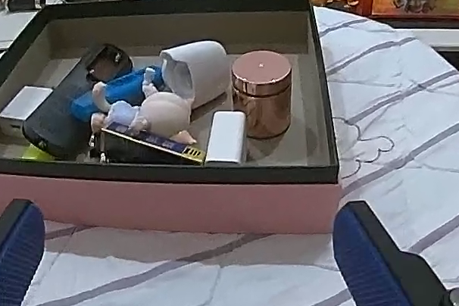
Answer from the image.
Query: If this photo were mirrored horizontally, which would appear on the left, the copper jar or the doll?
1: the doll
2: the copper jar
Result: 2
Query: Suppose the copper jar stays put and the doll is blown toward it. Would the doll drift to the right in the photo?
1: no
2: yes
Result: 2
